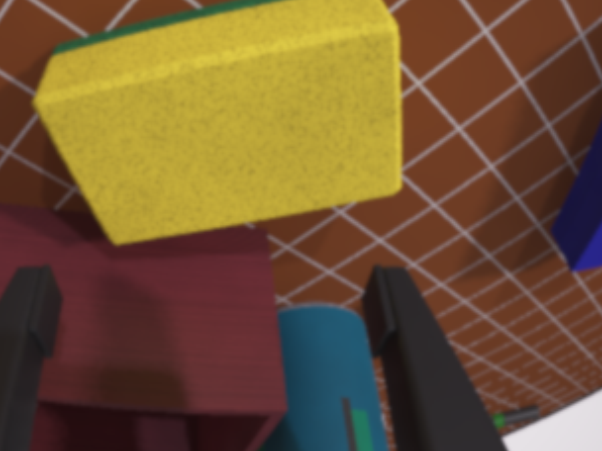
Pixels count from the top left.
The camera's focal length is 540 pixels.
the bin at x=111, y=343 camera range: 0.168 m
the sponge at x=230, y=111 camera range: 0.136 m
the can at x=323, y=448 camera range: 0.216 m
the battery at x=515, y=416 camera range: 0.468 m
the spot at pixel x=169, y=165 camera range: 0.147 m
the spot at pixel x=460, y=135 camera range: 0.197 m
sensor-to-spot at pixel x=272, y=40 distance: 0.125 m
